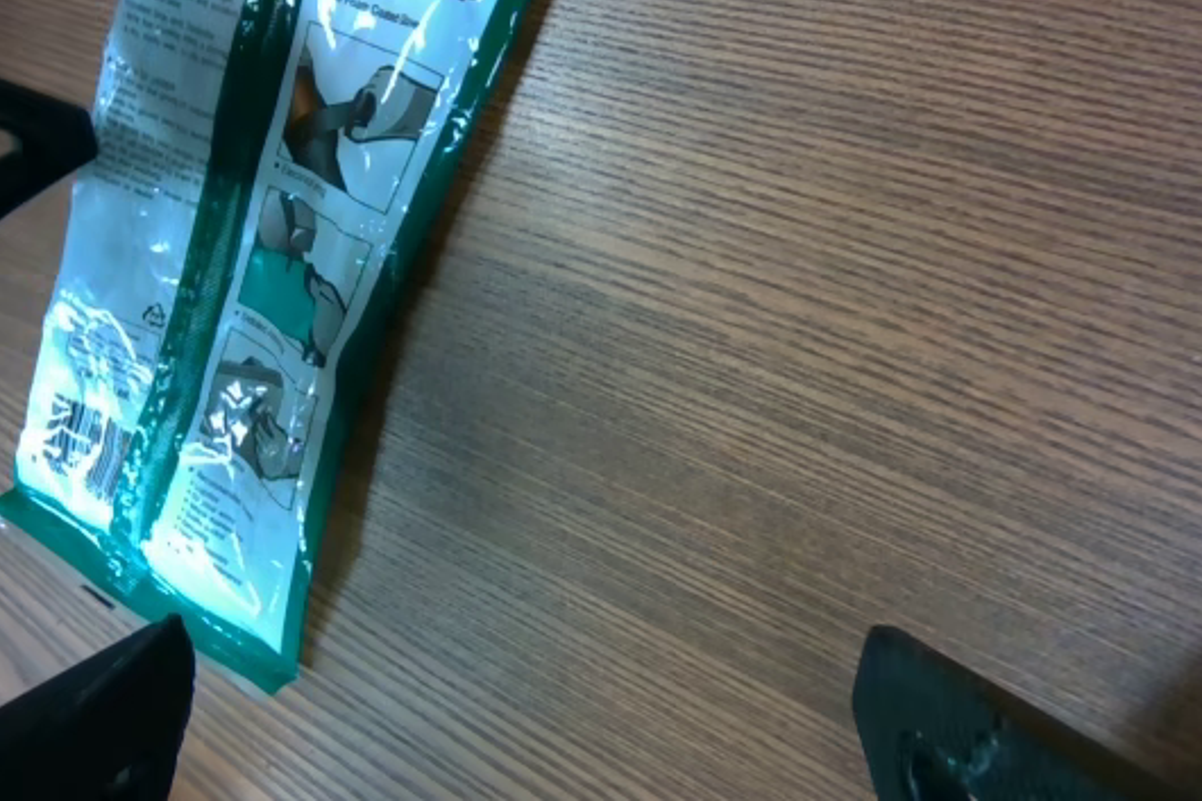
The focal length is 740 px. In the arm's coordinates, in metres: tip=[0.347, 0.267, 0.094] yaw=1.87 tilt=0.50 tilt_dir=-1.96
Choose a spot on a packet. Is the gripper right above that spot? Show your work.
Packet: at (291, 96)
Spot straight below the gripper: (682, 481)
Offset right in the image ≈ -0.117 m
Offset up in the image ≈ 0.106 m
Image right, in the arm's axes = (cos(yaw), sin(yaw)) = (cos(1.87), sin(1.87)) = (-0.295, 0.956)
Image up, in the arm's axes = (-sin(yaw), cos(yaw)) = (-0.956, -0.295)
Move = offset right × image right + offset up × image up = -0.117 × (-0.295, 0.956) + 0.106 × (-0.956, -0.295) = (-0.067, -0.143) m
New position = tip + move = (0.347, 0.267) + (-0.067, -0.143) = (0.280, 0.124) m
Distance to move = √((-0.067)² + (-0.143)²) = 0.158 m
Lined up (within 0.02 m)? 0.158 ≥ 0.02, so no
